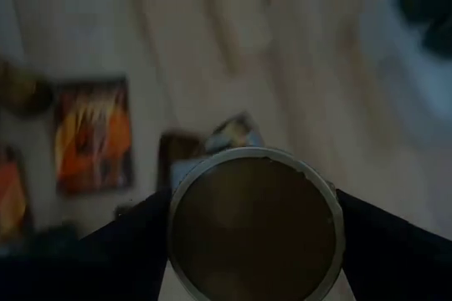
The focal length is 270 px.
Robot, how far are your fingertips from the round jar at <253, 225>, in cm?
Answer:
2.0cm
